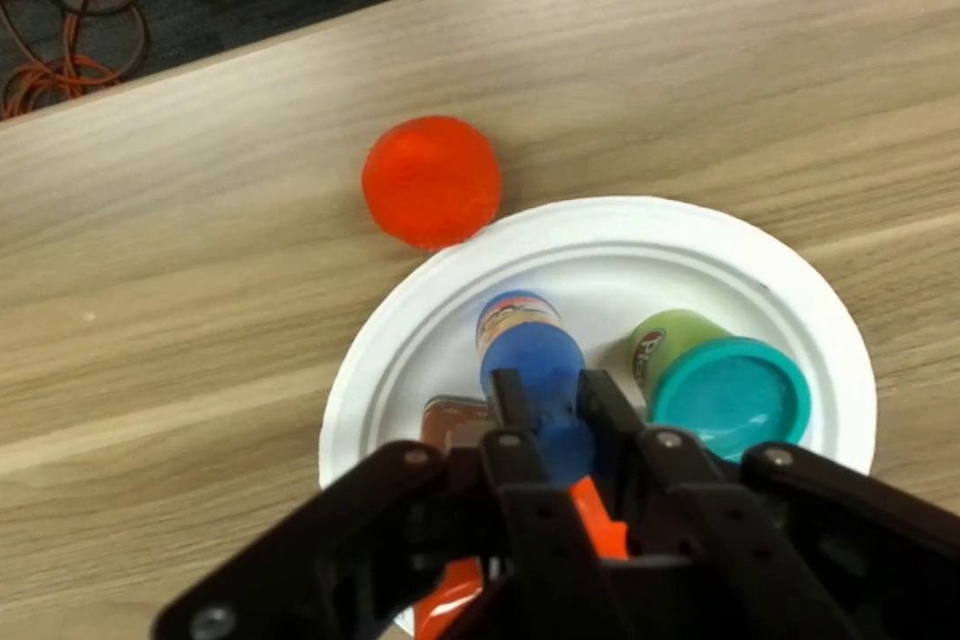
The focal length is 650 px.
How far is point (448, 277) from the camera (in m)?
0.238
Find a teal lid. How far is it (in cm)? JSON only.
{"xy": [733, 392], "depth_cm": 21.4}
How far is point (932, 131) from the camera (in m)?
0.235
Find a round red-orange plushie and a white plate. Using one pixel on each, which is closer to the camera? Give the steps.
Round red-orange plushie: at (428, 179), depth: about 19.8 cm
White plate: at (627, 259), depth: about 24.6 cm
Depths: 19.8 < 24.6
Answer: round red-orange plushie
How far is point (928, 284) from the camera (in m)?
0.255
